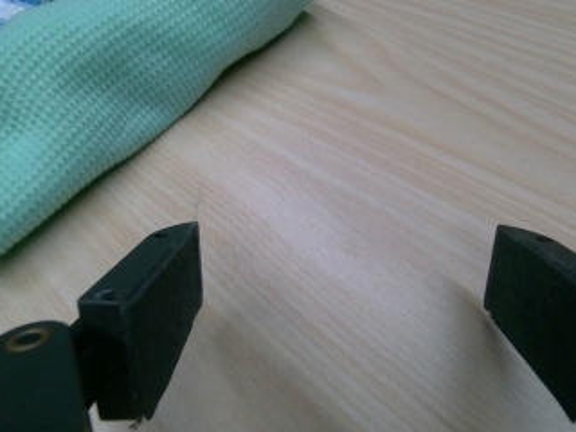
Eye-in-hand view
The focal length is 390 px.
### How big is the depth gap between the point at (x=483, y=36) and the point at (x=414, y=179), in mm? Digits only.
35

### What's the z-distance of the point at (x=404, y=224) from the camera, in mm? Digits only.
121

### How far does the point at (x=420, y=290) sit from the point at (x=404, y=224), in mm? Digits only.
22

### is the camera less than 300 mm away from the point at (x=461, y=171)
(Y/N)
Y

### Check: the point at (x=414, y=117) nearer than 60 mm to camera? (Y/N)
N

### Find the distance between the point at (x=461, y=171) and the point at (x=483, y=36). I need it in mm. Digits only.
76

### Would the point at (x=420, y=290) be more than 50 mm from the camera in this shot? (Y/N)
Y

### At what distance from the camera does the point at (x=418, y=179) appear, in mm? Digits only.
130

